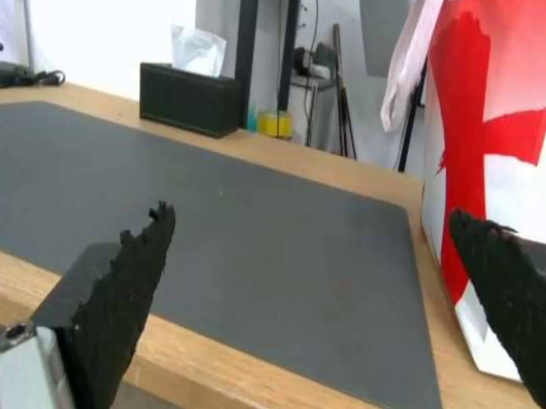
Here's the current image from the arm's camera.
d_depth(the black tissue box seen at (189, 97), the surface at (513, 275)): 678 millimeters
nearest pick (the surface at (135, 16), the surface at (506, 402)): the surface at (506, 402)
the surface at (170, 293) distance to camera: 307 millimeters
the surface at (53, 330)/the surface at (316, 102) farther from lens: the surface at (316, 102)
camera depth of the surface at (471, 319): 273 millimeters
